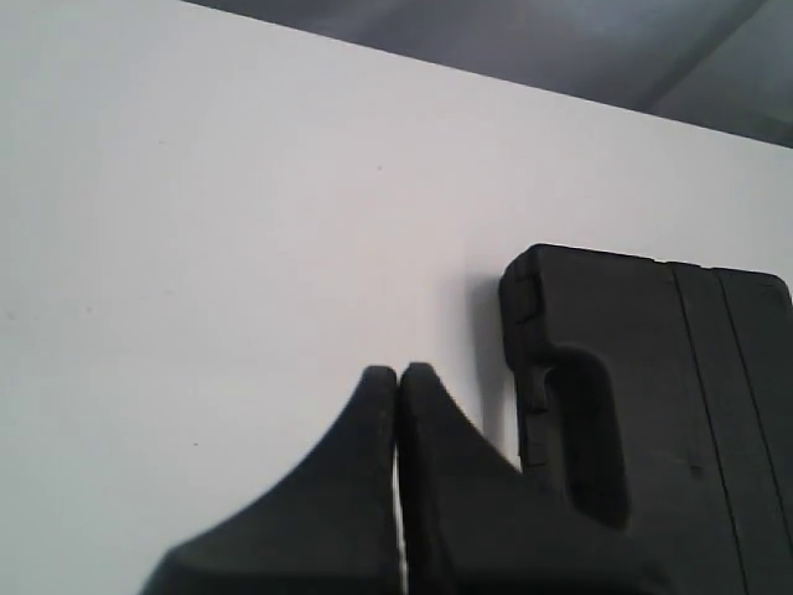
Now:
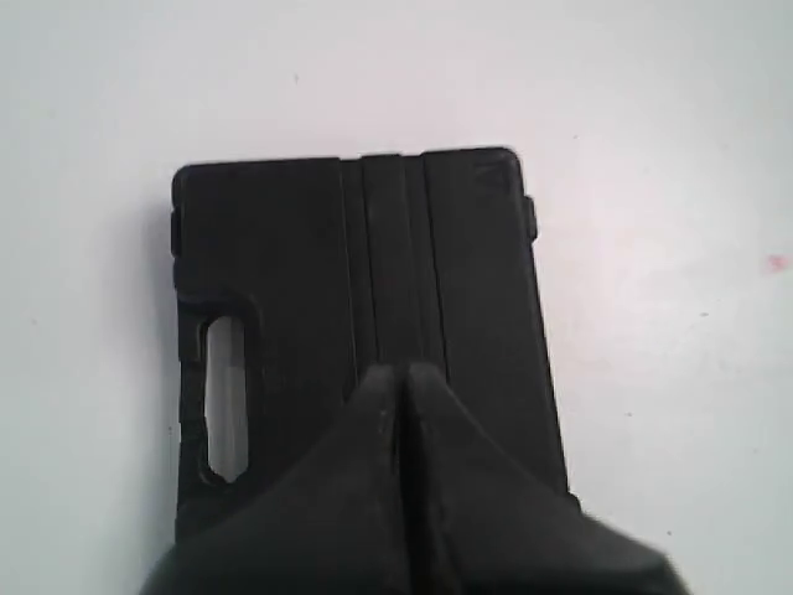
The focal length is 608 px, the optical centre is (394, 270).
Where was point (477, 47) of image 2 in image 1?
[529, 173]
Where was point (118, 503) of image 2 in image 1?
[115, 511]
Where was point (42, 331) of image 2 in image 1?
[85, 318]
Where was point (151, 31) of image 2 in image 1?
[257, 91]
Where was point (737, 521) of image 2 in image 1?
out of view
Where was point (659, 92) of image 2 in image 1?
[675, 244]
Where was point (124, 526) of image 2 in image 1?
[115, 538]
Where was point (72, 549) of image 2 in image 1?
[51, 553]
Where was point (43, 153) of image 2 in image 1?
[134, 161]
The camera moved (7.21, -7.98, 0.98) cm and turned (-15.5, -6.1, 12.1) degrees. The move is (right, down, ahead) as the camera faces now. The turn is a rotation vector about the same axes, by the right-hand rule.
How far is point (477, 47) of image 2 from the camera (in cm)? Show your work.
In image 1: (529, 173)
Lens distortion: small
Without the rotation = (529, 173) rotated by (15.5, 6.1, -12.1) degrees = (570, -51)
Parallax in y = -51 − 47 = -98 px
Pixels from centre = -51 − 270 = -321 px
Depth = (focal length × move down − pixels from centre × move ahead) ÷ parallax = (608 × (-7.98) − (-321) × 0.98) ÷ (-98) = (-4851.84 − (-314.58)) ÷ (-98) = -4537.26 ÷ (-98) = 46.3 cm
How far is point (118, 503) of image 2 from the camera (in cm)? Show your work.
In image 1: (115, 511)
Lens distortion: small
Without the rotation = (115, 511) rotated by (15.5, 6.1, -12.1) degrees = (240, 371)
Parallax in y = 371 − 503 = -132 px
Pixels from centre = 371 − 270 = 101 px
Depth = (focal length × move down − pixels from centre × move ahead) ÷ parallax = (608 × (-7.98) − 101 × 0.98) ÷ (-132) = (-4851.84 − 98.98) ÷ (-132) = -4950.82 ÷ (-132) = 37.5 cm
